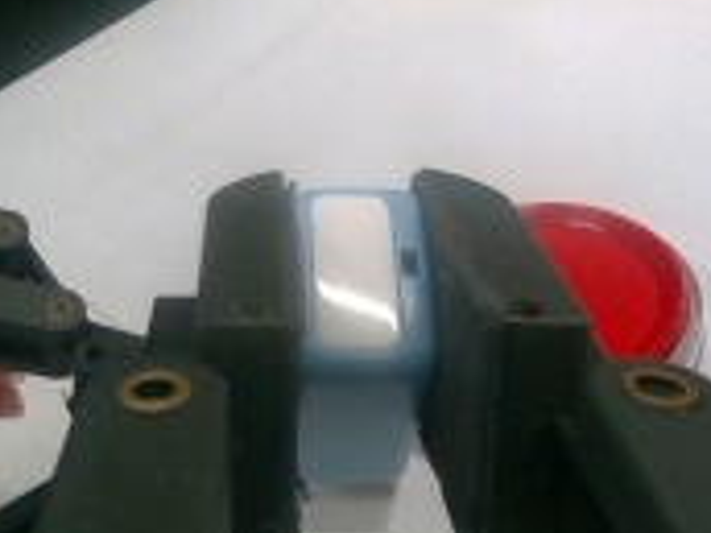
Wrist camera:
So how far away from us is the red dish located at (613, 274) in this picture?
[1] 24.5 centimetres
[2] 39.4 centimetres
[1] 24.5 centimetres
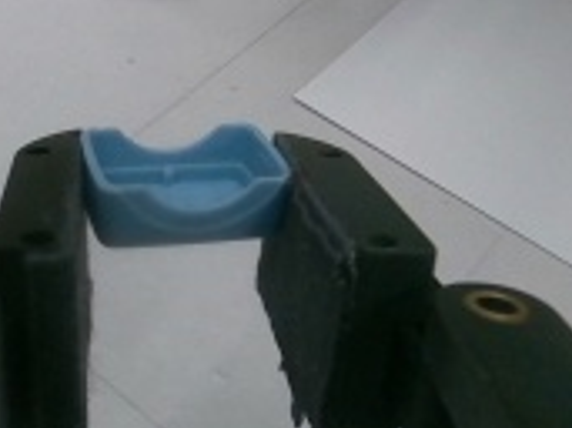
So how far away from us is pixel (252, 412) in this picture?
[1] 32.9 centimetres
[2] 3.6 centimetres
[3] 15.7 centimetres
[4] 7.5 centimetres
[3] 15.7 centimetres
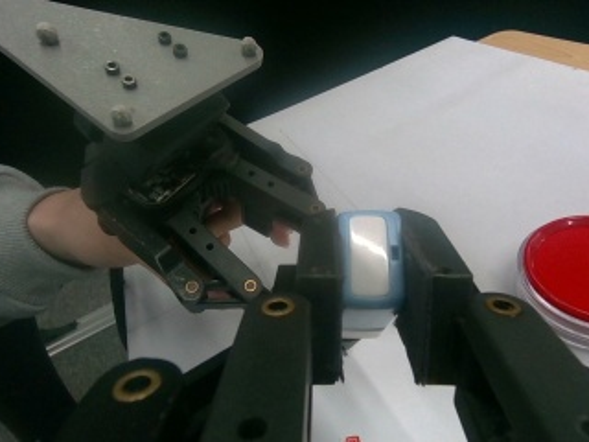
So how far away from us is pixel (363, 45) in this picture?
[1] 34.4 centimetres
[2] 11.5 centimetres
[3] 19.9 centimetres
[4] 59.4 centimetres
[4] 59.4 centimetres
